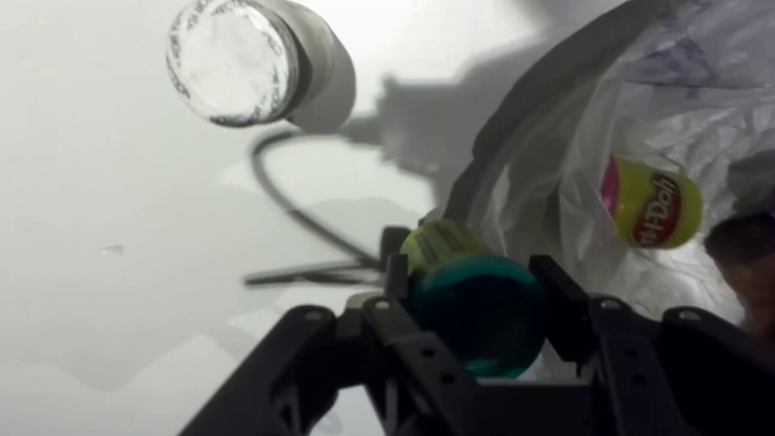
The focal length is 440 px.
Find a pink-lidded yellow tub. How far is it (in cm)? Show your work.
Pixel: (656, 203)
Edges: (639, 247), (659, 169)
Apparent span = √((659 - 639)² + (247 - 169)²) = 81 px
Physical span ≈ 3.7 cm
Distance from the camera = focal length × physical span / apparent span = 440 × 3.7 / 81 = 20.1 cm
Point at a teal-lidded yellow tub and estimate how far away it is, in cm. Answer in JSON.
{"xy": [478, 303], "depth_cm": 14.0}
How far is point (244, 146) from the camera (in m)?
0.237
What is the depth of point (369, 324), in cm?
11.7
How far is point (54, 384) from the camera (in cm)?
31.8
